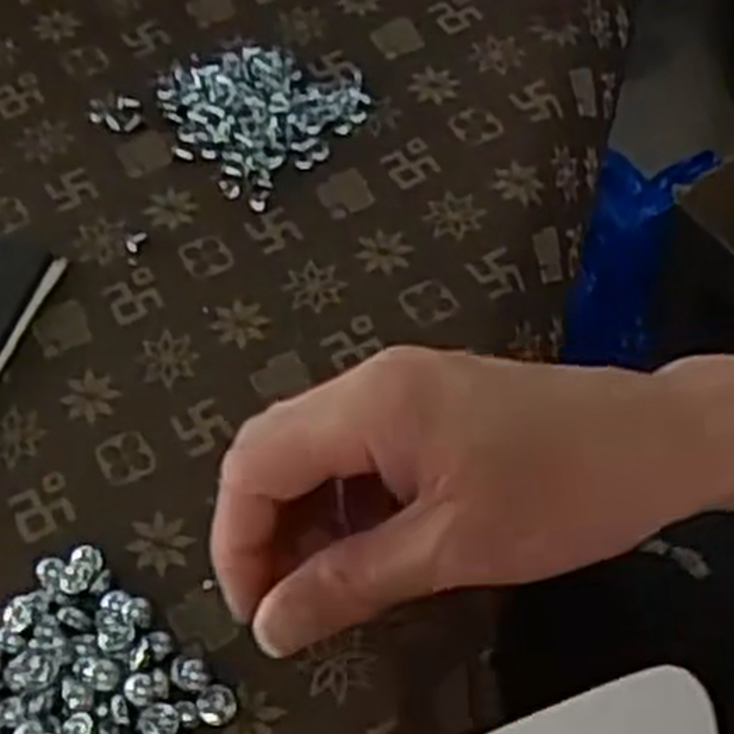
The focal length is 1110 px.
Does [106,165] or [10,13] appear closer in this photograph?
[106,165]

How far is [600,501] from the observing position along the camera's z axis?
12.01 inches

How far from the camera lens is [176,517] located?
38.7cm

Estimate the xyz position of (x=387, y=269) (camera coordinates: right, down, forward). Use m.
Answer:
(0.008, -0.039, 0.439)

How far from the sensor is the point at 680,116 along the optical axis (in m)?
1.56

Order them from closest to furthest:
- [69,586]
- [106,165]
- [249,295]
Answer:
1. [69,586]
2. [249,295]
3. [106,165]

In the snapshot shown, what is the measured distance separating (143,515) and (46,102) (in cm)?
21.3

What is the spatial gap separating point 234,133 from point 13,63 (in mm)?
121

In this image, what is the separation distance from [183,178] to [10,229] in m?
0.07

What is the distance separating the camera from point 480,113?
0.47 m

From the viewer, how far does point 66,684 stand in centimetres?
34.7

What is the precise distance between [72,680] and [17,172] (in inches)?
9.17

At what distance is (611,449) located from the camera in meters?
0.30

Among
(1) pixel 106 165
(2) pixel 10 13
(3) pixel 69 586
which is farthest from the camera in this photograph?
(2) pixel 10 13

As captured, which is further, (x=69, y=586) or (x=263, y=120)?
(x=263, y=120)

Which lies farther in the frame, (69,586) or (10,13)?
(10,13)

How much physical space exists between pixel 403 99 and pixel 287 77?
5.2 centimetres

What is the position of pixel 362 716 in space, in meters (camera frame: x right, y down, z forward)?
(-0.001, 0.109, 0.345)

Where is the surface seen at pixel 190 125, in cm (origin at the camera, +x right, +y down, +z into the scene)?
(-7.6, -10.4, 48.1)

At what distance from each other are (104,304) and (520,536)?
212 millimetres

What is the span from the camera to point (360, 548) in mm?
308

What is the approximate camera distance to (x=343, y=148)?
47.3 cm

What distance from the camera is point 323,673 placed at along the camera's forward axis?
351mm
